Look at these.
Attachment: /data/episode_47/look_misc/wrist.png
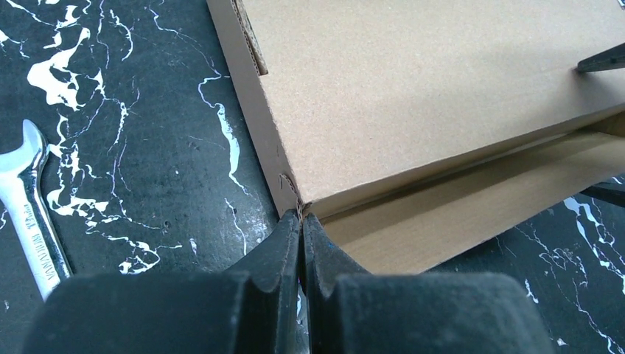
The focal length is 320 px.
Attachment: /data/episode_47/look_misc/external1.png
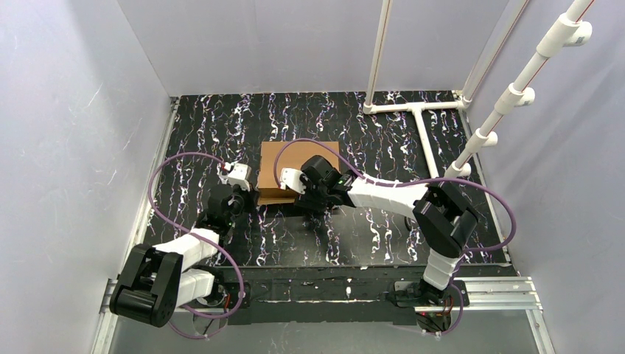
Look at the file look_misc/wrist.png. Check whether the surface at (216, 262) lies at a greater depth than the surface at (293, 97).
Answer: yes
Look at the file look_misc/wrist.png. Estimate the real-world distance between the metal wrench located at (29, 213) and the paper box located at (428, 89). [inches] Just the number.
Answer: 8.6
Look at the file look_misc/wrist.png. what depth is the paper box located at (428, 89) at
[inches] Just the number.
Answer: 6.3
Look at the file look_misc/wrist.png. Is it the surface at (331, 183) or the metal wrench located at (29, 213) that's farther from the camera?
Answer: metal wrench located at (29, 213)
